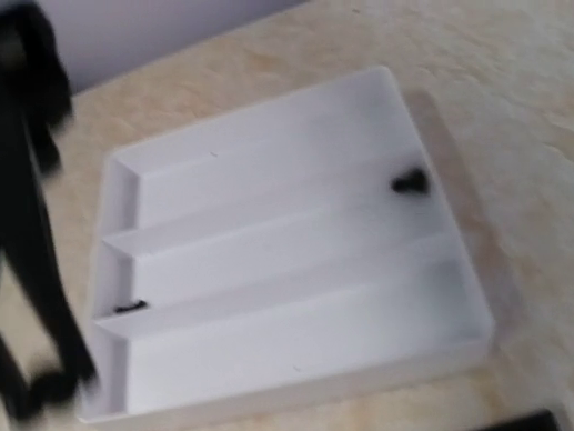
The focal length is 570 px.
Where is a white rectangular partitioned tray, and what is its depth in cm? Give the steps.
Pixel: (299, 283)
Endpoints: (93, 314), (448, 209)
Size in the image = sqrt((448 - 93)**2 + (314 - 209)**2) = 370 px
True size ~ 27.5 cm
Distance from the camera = focal length * true size / size in the image = 570 * 27.5 / 370 = 42.4 cm
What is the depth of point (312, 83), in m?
0.53
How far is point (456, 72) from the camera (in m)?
0.47
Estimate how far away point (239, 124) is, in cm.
50.0
